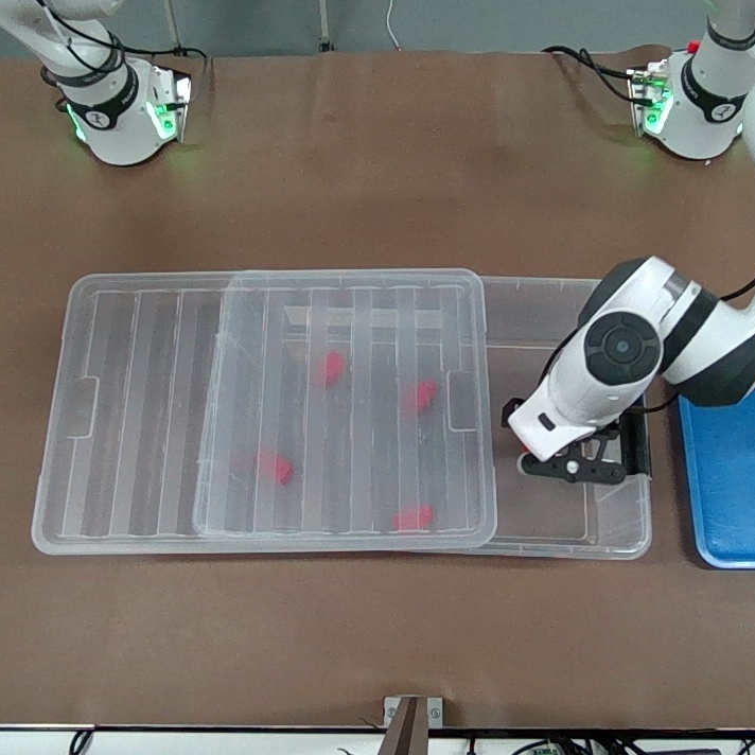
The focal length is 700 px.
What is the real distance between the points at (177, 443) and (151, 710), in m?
0.387
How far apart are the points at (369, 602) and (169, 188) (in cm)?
82.0
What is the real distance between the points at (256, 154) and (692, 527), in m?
0.993
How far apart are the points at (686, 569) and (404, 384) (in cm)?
50.5
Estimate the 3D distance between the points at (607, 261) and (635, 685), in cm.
67.5
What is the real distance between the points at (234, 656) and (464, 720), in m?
0.336
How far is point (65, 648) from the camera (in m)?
1.008
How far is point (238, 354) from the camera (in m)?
0.959
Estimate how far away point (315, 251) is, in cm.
123.3
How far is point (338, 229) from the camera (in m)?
1.247
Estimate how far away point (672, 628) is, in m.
1.002
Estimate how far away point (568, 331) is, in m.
1.172
